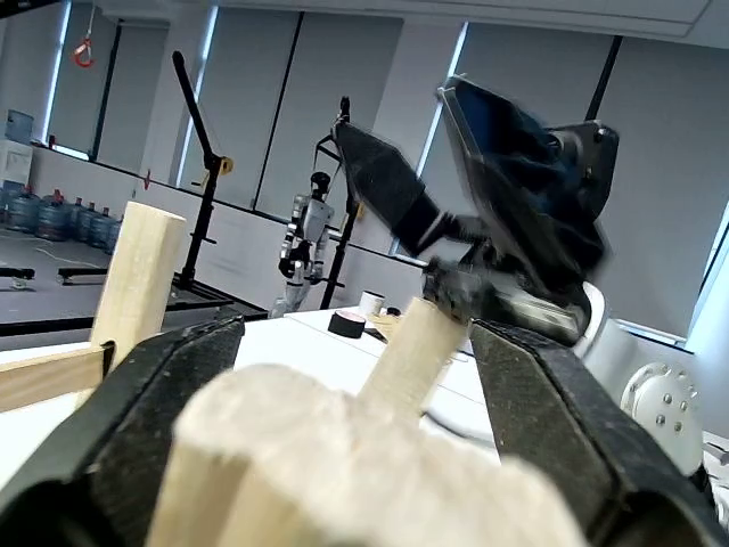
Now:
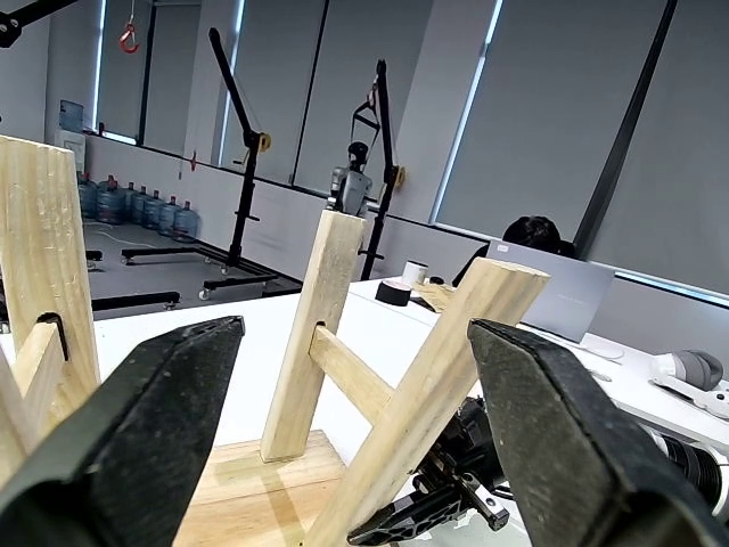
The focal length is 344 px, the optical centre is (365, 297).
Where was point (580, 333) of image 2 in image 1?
hidden
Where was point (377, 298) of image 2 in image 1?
[329, 329]
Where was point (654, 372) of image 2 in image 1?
hidden
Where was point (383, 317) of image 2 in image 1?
[333, 349]
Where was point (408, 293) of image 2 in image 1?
[362, 325]
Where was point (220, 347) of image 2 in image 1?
on the gripper
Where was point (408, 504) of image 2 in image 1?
out of view
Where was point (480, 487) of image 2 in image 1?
out of view
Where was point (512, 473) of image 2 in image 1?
on the gripper
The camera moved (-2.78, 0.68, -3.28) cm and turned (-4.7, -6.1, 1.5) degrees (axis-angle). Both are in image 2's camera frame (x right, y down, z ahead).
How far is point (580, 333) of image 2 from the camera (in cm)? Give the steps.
Same point in image 1: hidden, so can't triangulate
Depth ≈ 98.7 cm
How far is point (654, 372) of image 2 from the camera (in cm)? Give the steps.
Same point in image 1: hidden, so can't triangulate
Depth ≈ 78.8 cm
